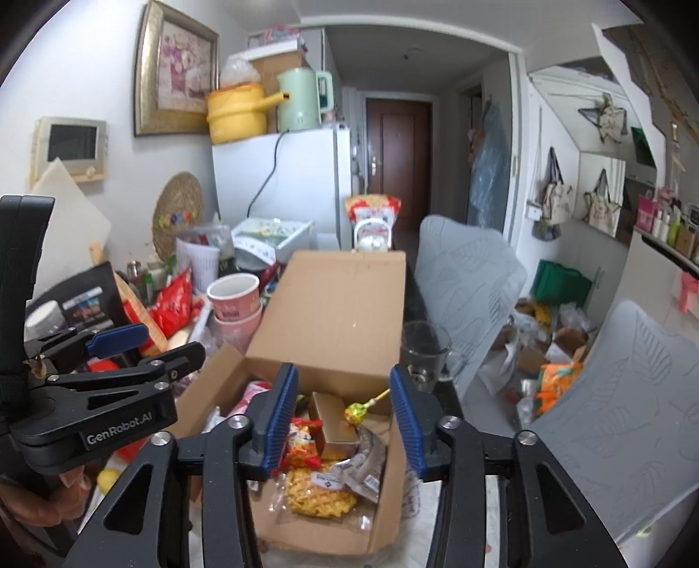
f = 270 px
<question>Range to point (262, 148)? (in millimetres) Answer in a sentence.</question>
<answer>In camera coordinates, point (262, 148) has a depth of 792 mm.</answer>
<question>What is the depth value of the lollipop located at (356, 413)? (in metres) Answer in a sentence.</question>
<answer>The distance between the lens and the lollipop located at (356, 413) is 0.322 m.</answer>
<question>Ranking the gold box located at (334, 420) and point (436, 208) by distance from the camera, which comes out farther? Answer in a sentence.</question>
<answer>Of the gold box located at (334, 420) and point (436, 208), the more distant from the viewpoint is point (436, 208).</answer>
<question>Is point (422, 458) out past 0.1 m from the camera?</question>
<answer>No</answer>
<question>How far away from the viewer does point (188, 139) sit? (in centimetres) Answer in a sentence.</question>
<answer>From where the picture was taken, point (188, 139) is about 73.0 cm away.</answer>
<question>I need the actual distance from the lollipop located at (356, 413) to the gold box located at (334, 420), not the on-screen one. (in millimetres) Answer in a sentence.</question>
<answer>As the crow flies, the lollipop located at (356, 413) to the gold box located at (334, 420) is 31 mm.</answer>
